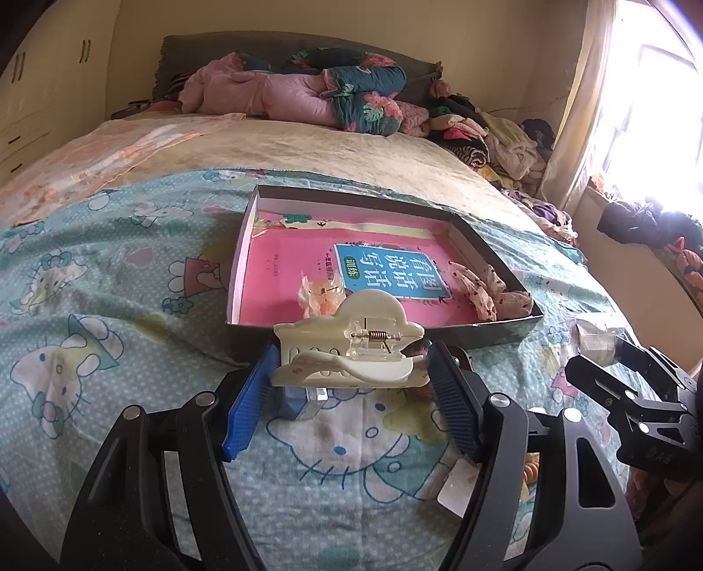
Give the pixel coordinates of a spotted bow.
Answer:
(483, 288)

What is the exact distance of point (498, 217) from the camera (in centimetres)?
60.6

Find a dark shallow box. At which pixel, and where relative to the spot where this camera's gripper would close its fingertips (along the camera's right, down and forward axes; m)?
(488, 334), offset (0.122, 0.014, 0.084)

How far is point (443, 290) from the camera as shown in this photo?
0.289 m

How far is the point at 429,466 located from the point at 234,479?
11.7cm

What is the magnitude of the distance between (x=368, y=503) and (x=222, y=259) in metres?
0.237

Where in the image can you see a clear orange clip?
[319,292]

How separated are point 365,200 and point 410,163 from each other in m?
0.535

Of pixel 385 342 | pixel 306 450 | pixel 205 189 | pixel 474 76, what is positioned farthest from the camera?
pixel 474 76

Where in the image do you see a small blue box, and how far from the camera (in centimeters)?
(303, 402), 13.2 centimeters

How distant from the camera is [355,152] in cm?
69.2

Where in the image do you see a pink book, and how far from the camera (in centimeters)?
(286, 272), 25.2 centimeters

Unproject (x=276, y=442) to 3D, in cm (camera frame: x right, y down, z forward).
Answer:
(-4.3, 9.4, 13.3)

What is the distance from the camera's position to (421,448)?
0.480ft

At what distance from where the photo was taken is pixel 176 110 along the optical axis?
1.056 metres

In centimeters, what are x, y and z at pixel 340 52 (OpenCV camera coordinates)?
(-5.4, -122.8, 107.9)

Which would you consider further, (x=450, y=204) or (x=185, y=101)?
(x=185, y=101)

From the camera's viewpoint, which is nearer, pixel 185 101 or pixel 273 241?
pixel 273 241

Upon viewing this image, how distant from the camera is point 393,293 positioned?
10.34 inches

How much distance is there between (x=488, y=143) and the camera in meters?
1.429

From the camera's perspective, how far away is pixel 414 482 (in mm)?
128

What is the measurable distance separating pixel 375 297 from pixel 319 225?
0.796 feet
